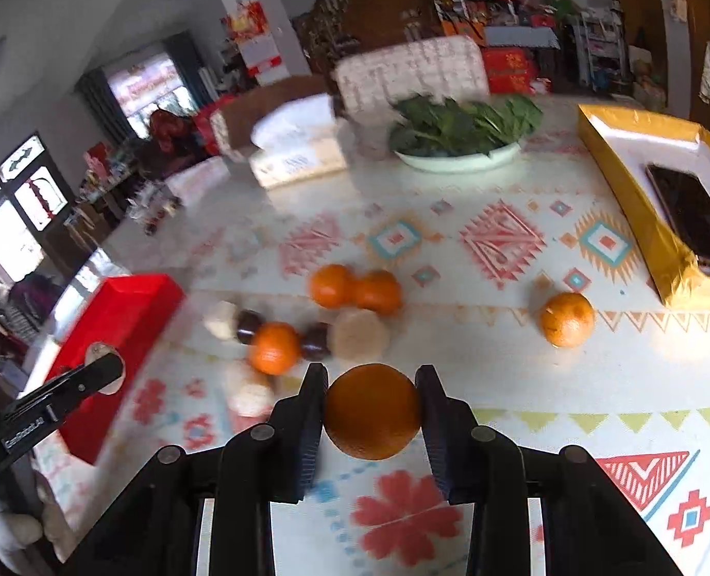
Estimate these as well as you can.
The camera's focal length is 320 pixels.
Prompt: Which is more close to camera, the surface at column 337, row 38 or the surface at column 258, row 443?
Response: The surface at column 258, row 443 is closer.

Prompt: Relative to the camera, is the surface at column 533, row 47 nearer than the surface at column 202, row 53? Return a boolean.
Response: True

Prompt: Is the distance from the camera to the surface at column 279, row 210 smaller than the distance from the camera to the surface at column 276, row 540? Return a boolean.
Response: False

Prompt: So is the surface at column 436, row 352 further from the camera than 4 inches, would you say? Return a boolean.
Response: True

